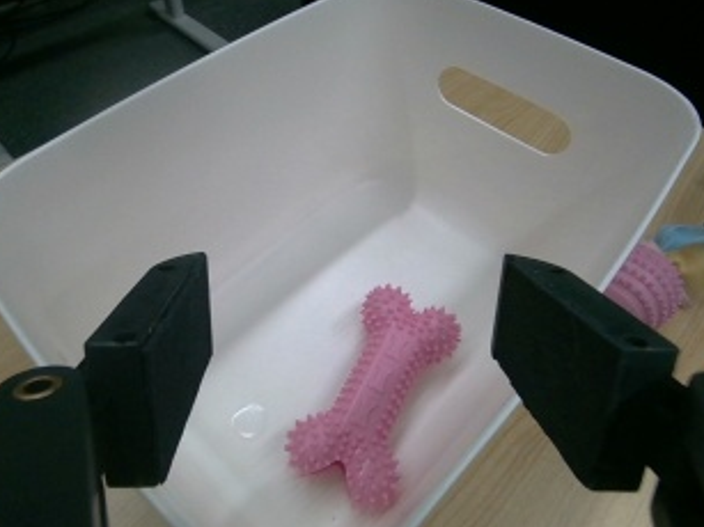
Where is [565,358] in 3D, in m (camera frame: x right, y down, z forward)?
(0.034, 0.015, 0.083)

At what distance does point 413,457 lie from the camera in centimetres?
26.7

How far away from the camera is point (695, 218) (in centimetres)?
39.5

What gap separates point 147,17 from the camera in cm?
169.4

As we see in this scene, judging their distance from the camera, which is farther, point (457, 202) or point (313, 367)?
point (457, 202)

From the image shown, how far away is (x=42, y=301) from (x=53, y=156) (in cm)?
6.1

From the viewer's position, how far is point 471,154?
318 mm

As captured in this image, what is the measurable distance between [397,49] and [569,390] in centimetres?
26.4

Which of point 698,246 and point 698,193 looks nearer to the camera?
point 698,246

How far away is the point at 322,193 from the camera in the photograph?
352 mm

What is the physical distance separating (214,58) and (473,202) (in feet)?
0.634

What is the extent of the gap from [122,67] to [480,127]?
1550 mm

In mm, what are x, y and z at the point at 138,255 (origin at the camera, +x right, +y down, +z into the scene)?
(-110, -4, 247)

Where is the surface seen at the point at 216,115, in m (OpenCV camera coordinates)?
(-0.068, -0.074, 0.243)

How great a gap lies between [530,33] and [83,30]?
1827 mm

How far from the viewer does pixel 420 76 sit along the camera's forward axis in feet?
1.009

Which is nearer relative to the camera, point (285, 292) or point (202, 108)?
point (202, 108)

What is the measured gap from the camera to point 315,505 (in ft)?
0.816

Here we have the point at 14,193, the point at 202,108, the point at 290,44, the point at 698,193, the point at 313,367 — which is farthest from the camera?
the point at 698,193

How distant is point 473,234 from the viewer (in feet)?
1.150

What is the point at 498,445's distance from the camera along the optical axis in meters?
0.280

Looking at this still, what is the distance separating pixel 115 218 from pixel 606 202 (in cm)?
24.5

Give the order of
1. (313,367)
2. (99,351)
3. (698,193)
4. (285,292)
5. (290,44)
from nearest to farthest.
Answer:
1. (99,351)
2. (290,44)
3. (313,367)
4. (285,292)
5. (698,193)
